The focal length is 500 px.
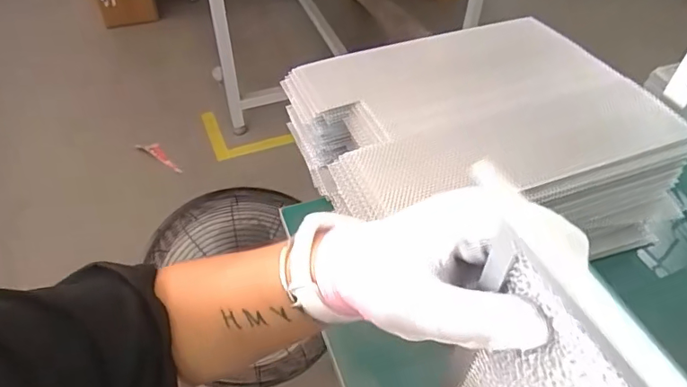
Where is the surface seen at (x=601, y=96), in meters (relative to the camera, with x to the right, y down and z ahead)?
(0.274, -0.103, 0.537)

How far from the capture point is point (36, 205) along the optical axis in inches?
66.54

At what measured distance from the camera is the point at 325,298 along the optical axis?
28.4 centimetres

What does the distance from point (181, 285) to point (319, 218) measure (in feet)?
0.423

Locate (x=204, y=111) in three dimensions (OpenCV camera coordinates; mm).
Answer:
(-494, -290, 1771)

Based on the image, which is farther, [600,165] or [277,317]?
[600,165]

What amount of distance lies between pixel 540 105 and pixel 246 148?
136.3 cm

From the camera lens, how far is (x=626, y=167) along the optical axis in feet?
1.595

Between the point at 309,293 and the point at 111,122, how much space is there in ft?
5.360

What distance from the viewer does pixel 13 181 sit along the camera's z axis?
166.4 cm

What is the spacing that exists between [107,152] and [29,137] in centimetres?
24.5

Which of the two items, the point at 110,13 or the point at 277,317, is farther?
the point at 110,13

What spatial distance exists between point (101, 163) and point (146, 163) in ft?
0.491

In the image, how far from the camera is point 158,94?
69.44 inches

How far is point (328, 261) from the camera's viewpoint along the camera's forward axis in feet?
0.935

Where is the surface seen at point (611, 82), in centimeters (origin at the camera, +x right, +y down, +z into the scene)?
(28.8, -12.0, 54.4)

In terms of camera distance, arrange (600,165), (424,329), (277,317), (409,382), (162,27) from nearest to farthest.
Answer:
1. (424,329)
2. (277,317)
3. (600,165)
4. (409,382)
5. (162,27)

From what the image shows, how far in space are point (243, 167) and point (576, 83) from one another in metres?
1.377

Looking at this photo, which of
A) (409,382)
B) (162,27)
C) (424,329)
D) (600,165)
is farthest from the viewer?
(162,27)

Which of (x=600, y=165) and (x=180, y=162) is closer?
(x=600, y=165)

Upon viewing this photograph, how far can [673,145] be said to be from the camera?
19.21 inches

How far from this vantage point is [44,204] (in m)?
1.686

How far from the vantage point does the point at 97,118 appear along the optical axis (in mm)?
1684
